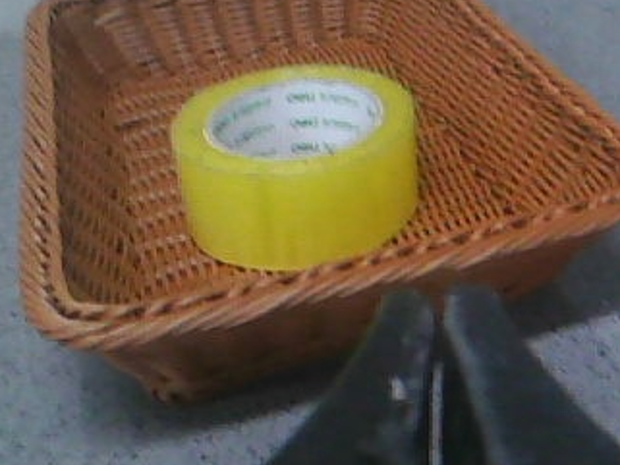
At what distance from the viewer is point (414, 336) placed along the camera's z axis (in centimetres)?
9.9

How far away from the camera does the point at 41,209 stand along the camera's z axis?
39.2 cm

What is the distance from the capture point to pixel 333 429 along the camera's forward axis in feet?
0.268

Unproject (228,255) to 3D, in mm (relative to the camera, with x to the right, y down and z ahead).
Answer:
(-35, 10, 430)

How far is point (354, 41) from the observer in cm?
61.7

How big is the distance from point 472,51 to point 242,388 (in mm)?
226

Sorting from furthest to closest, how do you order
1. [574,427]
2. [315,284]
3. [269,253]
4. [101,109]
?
[101,109] → [269,253] → [315,284] → [574,427]

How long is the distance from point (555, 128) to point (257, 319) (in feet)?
0.583

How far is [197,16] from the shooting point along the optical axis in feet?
1.960

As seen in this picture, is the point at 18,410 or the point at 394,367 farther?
the point at 18,410

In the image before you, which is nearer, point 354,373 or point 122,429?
point 354,373

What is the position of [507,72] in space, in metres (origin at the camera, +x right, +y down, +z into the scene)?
(0.099, -0.081, 0.469)

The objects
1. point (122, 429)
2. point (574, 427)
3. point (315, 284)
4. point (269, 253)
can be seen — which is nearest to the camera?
point (574, 427)

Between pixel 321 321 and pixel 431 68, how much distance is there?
23.7 cm

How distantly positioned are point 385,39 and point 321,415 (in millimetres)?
540

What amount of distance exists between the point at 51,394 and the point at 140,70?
0.257 metres

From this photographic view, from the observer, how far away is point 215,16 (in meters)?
0.599

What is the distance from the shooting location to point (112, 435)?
0.379m

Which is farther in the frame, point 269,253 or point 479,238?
point 269,253

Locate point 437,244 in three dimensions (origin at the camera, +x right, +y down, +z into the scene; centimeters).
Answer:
(4.5, 0.4, 34.0)

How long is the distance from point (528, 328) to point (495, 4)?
359 millimetres

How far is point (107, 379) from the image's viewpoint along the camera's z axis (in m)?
0.404

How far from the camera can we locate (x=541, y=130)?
17.17 inches
